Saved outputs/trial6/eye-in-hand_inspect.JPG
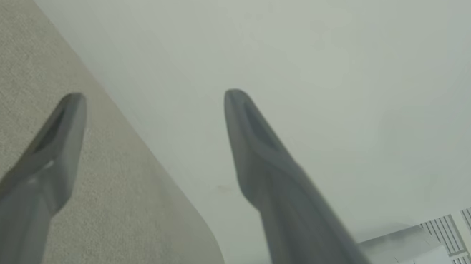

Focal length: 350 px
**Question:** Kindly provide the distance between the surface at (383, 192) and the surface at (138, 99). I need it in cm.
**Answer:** 81.3

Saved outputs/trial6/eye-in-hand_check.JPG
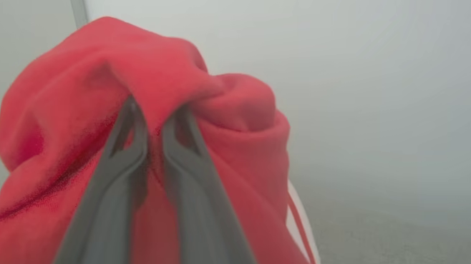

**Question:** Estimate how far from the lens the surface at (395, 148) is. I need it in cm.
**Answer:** 53.6

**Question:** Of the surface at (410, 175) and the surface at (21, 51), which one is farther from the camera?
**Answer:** surface at (410, 175)

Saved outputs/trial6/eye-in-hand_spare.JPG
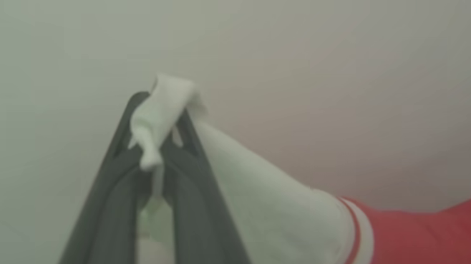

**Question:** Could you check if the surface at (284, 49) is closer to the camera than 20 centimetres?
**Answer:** no

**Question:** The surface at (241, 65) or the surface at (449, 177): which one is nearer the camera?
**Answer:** surface at (241, 65)

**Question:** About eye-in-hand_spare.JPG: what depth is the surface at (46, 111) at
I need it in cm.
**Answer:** 23.5

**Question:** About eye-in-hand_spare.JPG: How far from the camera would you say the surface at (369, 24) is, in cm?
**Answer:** 25.4

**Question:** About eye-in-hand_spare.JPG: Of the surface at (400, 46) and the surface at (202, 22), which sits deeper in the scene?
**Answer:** surface at (400, 46)

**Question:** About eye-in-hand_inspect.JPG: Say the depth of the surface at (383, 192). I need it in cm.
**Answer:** 115.8

